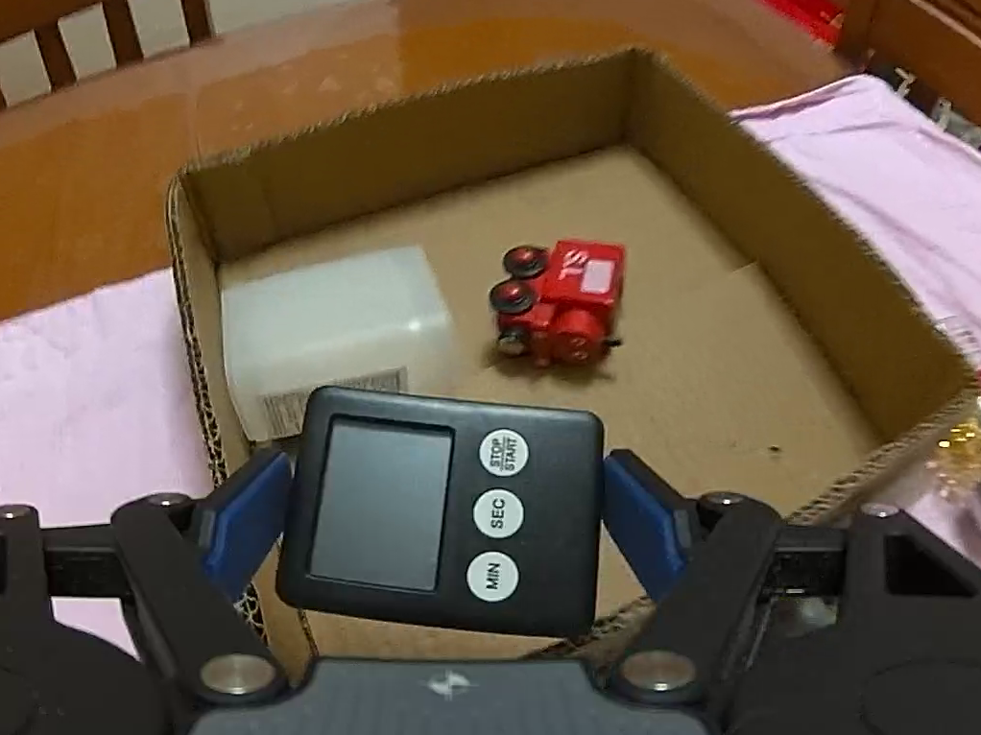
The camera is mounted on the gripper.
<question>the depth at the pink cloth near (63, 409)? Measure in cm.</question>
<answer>~29.6 centimeters</answer>
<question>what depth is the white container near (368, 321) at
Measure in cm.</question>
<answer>~25.1 centimeters</answer>
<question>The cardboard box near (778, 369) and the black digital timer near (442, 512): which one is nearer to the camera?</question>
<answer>the black digital timer</answer>
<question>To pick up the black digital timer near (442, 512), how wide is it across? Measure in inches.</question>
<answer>~2.4 inches</answer>
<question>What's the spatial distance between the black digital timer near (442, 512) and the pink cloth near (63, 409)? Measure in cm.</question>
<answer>~24.1 centimeters</answer>
